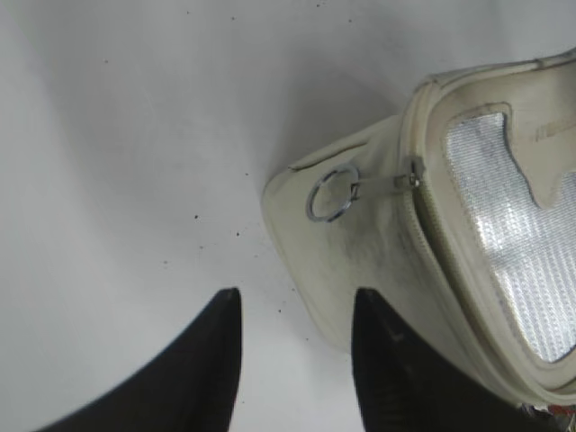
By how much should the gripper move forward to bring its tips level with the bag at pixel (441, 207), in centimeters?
approximately 6.2 cm
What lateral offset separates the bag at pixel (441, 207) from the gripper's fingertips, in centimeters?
right by 5.7 cm
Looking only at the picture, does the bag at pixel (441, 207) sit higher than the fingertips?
yes
